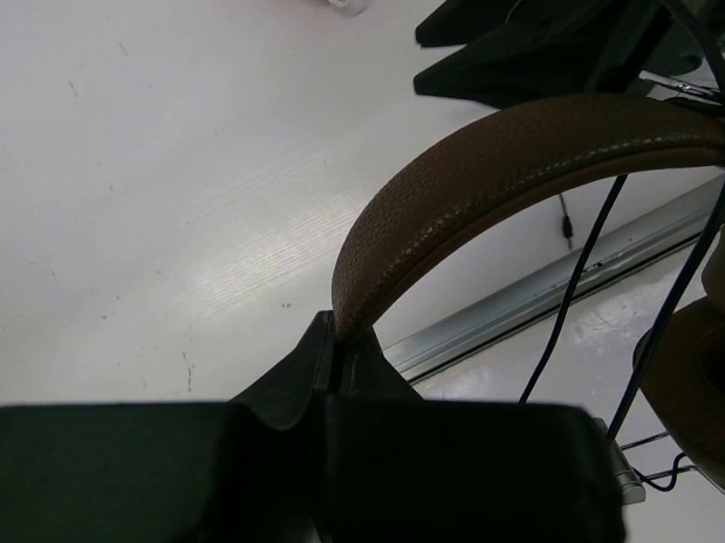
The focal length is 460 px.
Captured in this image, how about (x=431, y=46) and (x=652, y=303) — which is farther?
(x=652, y=303)

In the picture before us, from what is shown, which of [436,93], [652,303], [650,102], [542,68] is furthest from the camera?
[652,303]

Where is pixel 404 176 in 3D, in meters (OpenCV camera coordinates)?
(0.010, -0.023, 0.113)

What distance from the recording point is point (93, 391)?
1.556ft

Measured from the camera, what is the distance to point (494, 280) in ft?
1.434

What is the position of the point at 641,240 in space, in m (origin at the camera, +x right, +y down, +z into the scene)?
(0.260, -0.029, 0.425)

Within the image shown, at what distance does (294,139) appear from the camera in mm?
440

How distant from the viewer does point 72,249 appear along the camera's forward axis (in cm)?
46.4

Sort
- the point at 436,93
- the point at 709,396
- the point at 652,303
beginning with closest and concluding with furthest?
the point at 709,396 → the point at 436,93 → the point at 652,303

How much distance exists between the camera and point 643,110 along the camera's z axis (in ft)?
0.314

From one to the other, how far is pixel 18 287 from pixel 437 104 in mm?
461

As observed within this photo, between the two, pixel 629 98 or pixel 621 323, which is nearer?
pixel 629 98

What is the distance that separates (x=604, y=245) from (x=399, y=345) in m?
0.215

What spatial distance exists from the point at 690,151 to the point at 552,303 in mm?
365

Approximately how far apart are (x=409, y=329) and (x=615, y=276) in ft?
0.652

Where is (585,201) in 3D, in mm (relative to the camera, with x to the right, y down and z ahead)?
(207, -65, 425)

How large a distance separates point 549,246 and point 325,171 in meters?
0.224

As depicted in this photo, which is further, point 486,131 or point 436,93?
point 436,93

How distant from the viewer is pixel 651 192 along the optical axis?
41.9 centimetres

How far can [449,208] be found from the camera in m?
0.097

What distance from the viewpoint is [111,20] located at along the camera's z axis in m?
0.444

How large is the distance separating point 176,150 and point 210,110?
0.051 m

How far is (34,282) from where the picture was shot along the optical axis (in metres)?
0.470
